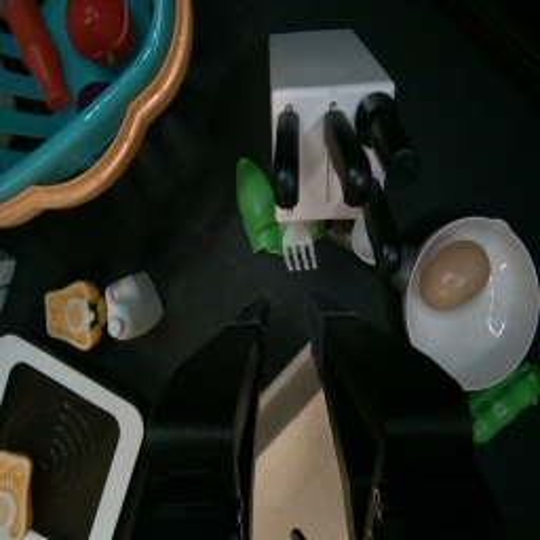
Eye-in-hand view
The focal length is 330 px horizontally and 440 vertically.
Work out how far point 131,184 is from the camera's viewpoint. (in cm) 30.6 centimeters
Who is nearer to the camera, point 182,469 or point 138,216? Point 182,469
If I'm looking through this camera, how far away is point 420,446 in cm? 7.1 centimeters
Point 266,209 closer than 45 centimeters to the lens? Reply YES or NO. YES
